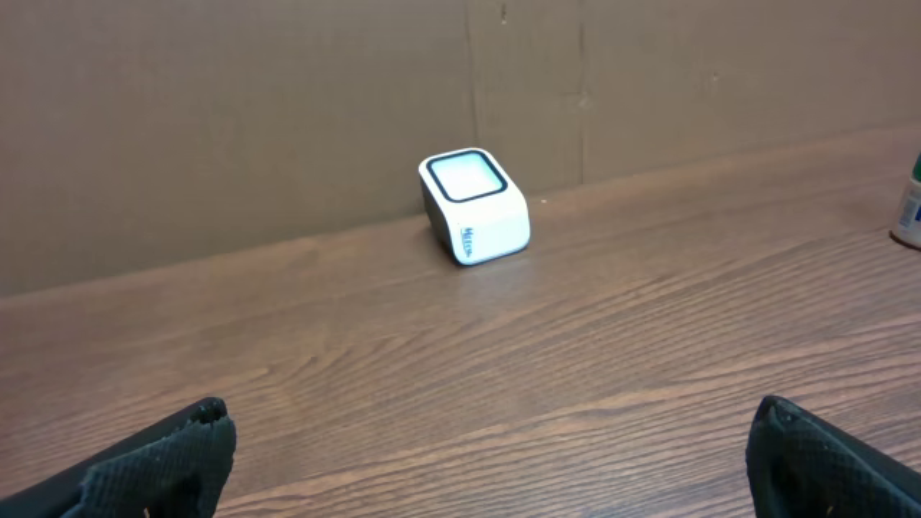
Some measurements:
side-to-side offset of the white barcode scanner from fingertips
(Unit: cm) Right 1.4 cm.
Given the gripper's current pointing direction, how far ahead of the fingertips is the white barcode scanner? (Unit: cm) 38.9 cm.
